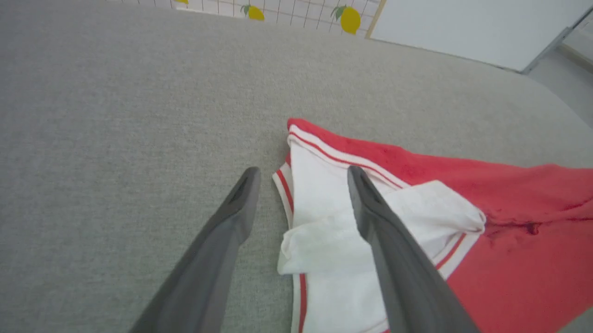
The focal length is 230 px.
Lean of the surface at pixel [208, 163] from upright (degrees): 90
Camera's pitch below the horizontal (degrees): 57
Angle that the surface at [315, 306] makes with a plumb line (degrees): 86
